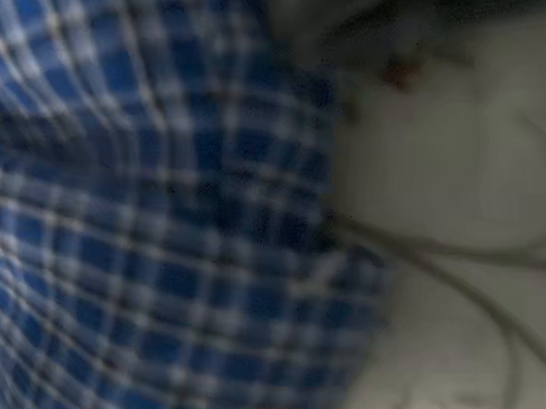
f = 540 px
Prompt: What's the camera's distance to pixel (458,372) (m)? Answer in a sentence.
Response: The photo places pixel (458,372) at a depth of 0.080 meters.

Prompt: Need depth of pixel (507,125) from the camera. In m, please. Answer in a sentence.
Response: The depth of pixel (507,125) is 0.075 meters.

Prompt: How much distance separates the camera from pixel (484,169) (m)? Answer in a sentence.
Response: Measured from the camera, pixel (484,169) is 0.077 meters away.

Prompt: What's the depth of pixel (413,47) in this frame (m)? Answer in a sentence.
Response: Along the camera's viewing axis, pixel (413,47) is 0.078 meters out.

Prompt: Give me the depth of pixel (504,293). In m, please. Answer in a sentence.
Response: Pixel (504,293) sits 0.077 meters from the camera.

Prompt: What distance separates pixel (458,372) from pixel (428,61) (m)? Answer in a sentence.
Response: In the real scene, pixel (458,372) and pixel (428,61) are separated by 0.036 meters, point to point.

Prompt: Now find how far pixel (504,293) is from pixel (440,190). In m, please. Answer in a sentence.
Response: The actual distance between pixel (440,190) and pixel (504,293) is close to 0.013 meters.

